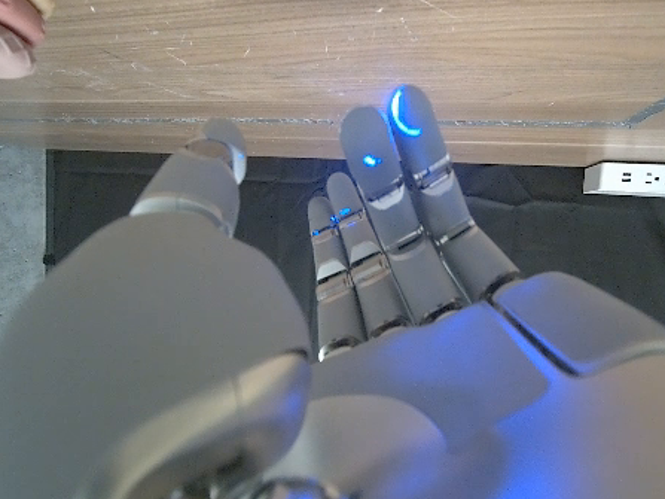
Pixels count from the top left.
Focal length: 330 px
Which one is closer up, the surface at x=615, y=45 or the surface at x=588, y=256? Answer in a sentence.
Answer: Between the surface at x=615, y=45 and the surface at x=588, y=256, the lens is nearest to the surface at x=615, y=45.
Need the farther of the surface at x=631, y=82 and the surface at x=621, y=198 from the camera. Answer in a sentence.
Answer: In terms of distance to the camera, between the surface at x=631, y=82 and the surface at x=621, y=198 the larger belongs to the surface at x=621, y=198.
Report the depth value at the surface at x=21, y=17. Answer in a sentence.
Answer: The surface at x=21, y=17 is at a depth of 20.5 cm.
